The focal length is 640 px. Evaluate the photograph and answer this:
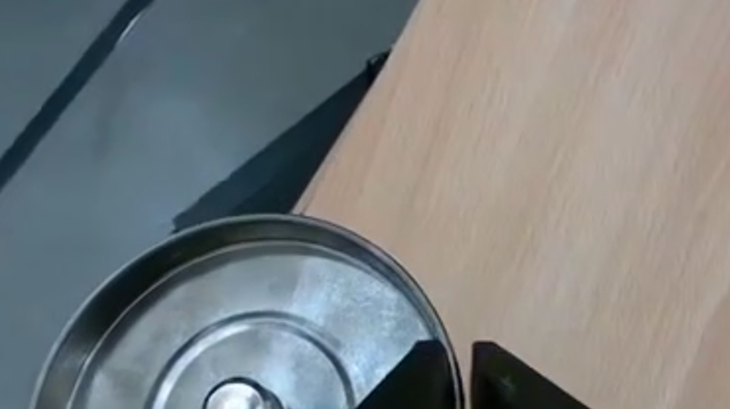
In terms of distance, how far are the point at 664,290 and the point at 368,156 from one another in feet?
0.36

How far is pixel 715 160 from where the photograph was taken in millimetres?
211

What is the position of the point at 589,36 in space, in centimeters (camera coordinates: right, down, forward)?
(8.6, -6.4, 24.5)

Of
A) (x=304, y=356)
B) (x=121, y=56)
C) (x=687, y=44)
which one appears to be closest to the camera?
(x=304, y=356)

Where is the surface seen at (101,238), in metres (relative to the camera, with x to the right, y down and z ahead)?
(-0.600, 0.081, 1.476)

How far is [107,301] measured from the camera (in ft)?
0.43

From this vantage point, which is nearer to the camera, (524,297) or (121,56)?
(524,297)

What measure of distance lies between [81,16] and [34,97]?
11.16 inches

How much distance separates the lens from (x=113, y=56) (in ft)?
5.81

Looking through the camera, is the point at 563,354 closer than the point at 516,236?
Yes

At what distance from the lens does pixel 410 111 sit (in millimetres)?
243

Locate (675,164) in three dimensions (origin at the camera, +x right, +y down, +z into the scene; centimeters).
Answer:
(10.6, -1.4, 21.3)

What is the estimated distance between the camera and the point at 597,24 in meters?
0.25

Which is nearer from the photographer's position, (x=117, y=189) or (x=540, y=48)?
(x=540, y=48)

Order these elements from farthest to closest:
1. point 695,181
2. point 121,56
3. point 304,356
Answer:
point 121,56 > point 695,181 > point 304,356

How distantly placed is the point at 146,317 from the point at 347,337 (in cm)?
4.2

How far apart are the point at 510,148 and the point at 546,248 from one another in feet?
0.13

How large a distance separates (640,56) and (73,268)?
4.725 ft

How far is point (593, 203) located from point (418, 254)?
0.06 m

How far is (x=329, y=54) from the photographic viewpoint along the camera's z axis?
1647 millimetres

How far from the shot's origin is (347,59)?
1626 mm

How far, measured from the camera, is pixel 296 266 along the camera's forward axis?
0.13 metres

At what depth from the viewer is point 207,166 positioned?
1533mm
